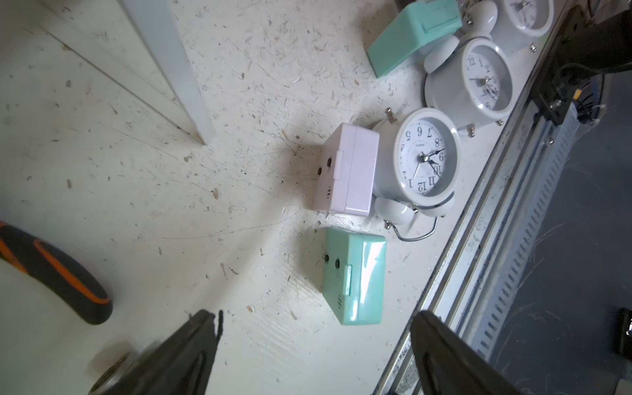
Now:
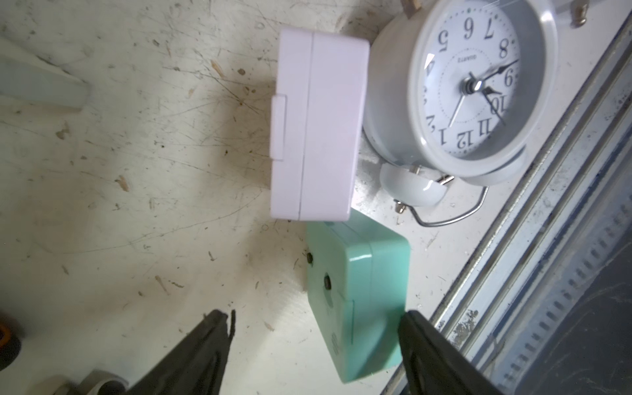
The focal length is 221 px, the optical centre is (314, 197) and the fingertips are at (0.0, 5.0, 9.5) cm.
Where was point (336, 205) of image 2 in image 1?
[362, 206]
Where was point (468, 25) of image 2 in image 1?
[419, 130]
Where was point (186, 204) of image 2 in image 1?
[252, 212]
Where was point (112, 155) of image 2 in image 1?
[213, 175]
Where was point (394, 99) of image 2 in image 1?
[385, 161]
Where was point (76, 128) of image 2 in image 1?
[196, 156]
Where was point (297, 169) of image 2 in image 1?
[345, 186]
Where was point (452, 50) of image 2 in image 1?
[412, 140]
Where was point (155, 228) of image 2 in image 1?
[228, 226]
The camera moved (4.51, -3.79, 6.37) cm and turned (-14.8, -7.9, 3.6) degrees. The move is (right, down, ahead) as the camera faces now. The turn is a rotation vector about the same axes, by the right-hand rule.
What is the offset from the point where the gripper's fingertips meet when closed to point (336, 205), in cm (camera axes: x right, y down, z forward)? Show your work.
In image 1: (362, 206)
Lens distortion: small
Corrected for the turn = (362, 206) rotated by (14.8, 7.9, -3.6) degrees = (396, 143)
Parallax in y = 143 - 205 = -62 px
Pixels from centre = 143 - 197 = -54 px
Depth = (focal length * move down - pixels from centre * move ahead) / parallax = (221 * (-3.79) - (-54) * 6.37) / (-62) = (-837.59 - (-343.98)) / (-62) = -493.61 / (-62) = 8.0 cm
Right of the camera = (x - centre x) * depth / focal length = (336 - 314) * 8.0 / 221 = 0.8 cm
Down from the camera = (y - centre y) * depth / focal length = (205 - 197) * 8.0 / 221 = 0.3 cm
Offset = (right, down, depth) - fingertips = (0.8, 0.3, 8.0) - (0.0, 5.0, 9.5) = (0.8, -4.7, -1.5) cm
If I closed now, would that point be between the fingertips? no
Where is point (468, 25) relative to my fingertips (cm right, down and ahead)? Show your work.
In image 1: (419, 130)
Lens distortion: small
Corrected for the turn = (419, 130) rotated by (14.8, 7.9, -3.6) degrees = (470, 41)
Parallax in y = 41 - 25 = 16 px
Pixels from centre = 41 - 197 = -156 px
Depth = (focal length * move down - pixels from centre * move ahead) / parallax = (221 * (-3.79) - (-156) * 6.37) / 16 = (-837.59 - (-993.72)) / 16 = 156.13 / 16 = 9.8 cm
Right of the camera: about 6.8 cm
Down from the camera: about -7.1 cm
Offset = (right, down, depth) - fingertips = (6.8, -7.1, 9.8) - (0.0, 5.0, 9.5) = (6.8, -12.1, 0.3) cm
If I closed now, would that point be between the fingertips? no
